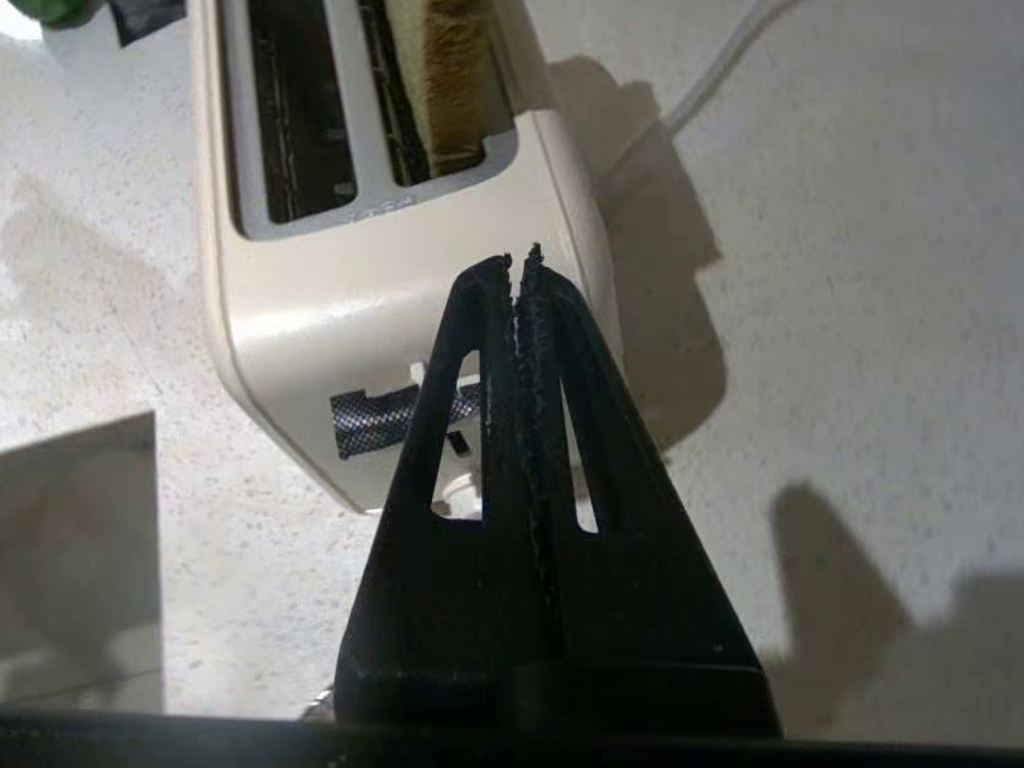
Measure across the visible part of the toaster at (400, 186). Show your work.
Real size: about 12.3 cm
Edge pixels: (199, 258), (564, 128)
Size in the image = sqrt((564 - 199)^2 + (258 - 128)^2) = 387 px
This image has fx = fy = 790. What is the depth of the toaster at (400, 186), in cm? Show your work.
Depth = focal length * real size / size in the image = 790 * 12.3 / 387 = 25.1 cm
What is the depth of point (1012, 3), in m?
0.43
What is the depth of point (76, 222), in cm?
50.4
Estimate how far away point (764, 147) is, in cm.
42.5
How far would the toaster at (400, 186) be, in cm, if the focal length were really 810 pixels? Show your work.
Depth = focal length * real size / size in the image = 810 * 12.3 / 387 = 25.7 cm
